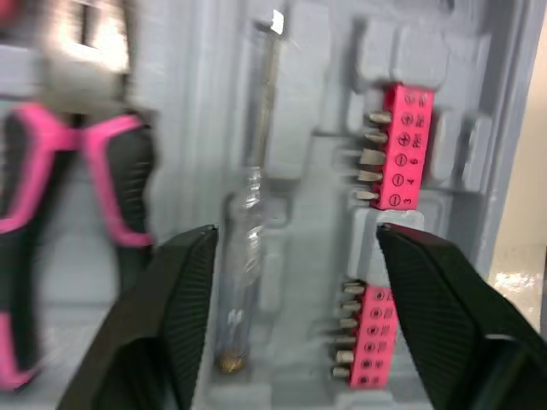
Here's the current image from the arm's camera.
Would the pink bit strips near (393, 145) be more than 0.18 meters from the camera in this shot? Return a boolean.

false

